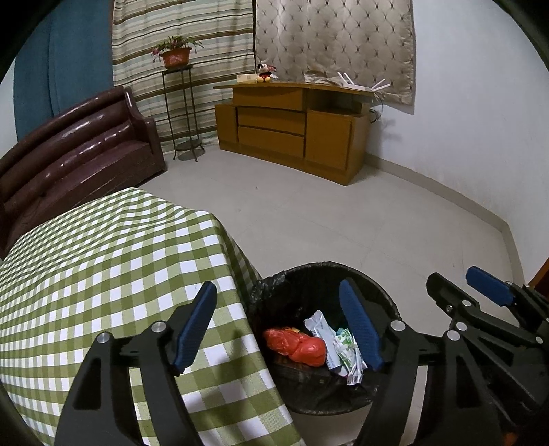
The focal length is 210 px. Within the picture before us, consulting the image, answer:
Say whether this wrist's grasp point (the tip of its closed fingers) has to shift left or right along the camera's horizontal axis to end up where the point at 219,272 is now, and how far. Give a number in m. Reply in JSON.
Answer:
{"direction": "left", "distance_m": 0.049}

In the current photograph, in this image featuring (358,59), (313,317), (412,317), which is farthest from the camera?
(358,59)

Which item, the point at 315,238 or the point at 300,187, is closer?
the point at 315,238

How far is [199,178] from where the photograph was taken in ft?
5.053

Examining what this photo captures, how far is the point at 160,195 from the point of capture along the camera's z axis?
1393mm

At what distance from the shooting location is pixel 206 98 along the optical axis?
175.7 centimetres

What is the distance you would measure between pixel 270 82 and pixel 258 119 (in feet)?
1.176

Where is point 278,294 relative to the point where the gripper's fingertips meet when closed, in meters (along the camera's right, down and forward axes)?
(0.002, 0.053, 0.152)

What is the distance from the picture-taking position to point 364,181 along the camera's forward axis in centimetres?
147.7

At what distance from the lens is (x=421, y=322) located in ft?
2.174

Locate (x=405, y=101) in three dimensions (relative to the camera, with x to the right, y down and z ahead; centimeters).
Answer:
(97.4, -97.9, 115.8)

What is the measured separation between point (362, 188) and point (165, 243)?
1.444 metres

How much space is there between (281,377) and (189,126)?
2145 millimetres

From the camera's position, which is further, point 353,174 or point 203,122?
point 203,122

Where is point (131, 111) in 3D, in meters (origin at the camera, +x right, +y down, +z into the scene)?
(-1.449, -1.177, 1.453)

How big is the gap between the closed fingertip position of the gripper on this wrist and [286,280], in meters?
0.163

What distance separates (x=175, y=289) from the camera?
15.7 cm

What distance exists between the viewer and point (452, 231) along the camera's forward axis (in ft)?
3.487

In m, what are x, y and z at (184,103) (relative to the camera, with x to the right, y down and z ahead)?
(-0.919, -1.241, 1.645)

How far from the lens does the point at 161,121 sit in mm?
1674

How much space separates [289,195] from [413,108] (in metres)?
1.217

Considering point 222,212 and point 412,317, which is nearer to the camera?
point 412,317

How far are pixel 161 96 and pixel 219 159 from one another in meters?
1.018

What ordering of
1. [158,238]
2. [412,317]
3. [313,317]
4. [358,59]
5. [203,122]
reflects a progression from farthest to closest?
1. [203,122]
2. [358,59]
3. [412,317]
4. [313,317]
5. [158,238]

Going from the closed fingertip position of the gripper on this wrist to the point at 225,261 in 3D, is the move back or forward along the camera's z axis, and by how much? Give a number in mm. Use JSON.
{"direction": "forward", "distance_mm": 51}

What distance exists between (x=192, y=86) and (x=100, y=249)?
214.0 centimetres

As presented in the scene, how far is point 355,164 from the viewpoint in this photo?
1423 mm
